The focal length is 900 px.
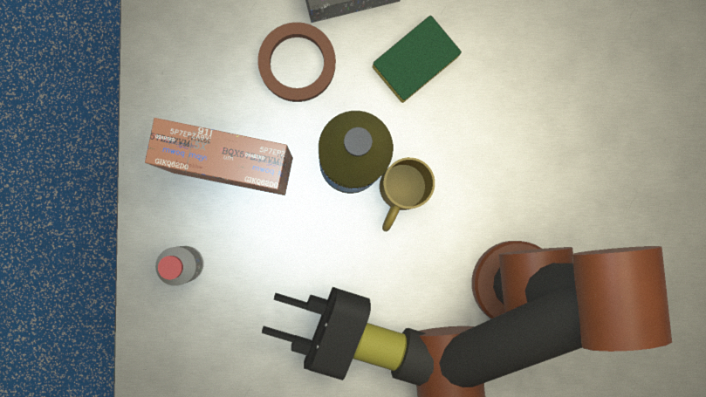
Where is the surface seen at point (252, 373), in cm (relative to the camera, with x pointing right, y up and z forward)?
(-14.1, -24.6, 126.4)

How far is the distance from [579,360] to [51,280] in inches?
53.99

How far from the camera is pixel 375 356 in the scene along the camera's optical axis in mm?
1182

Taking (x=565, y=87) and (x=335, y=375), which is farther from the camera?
(x=565, y=87)

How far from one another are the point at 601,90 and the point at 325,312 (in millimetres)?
511

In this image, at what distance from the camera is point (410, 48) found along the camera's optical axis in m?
1.25

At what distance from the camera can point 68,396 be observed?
7.060 feet

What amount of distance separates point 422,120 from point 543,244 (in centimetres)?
24.6

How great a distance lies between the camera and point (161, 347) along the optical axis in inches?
49.65

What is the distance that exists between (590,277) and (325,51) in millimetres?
521

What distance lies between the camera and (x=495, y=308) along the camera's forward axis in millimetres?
1242

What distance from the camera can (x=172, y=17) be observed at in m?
1.28

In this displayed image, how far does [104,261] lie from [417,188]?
44.85 inches

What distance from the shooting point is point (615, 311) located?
911mm

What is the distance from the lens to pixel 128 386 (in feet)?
4.13

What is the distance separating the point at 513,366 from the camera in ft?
3.55

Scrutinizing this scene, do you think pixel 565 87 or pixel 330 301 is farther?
pixel 565 87

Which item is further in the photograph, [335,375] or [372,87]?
[372,87]

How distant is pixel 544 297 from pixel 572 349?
0.210 feet

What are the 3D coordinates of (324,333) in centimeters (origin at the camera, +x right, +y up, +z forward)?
(-3.7, -17.6, 116.7)

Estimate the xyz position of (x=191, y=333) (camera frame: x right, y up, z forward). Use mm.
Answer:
(-227, -190, 1263)
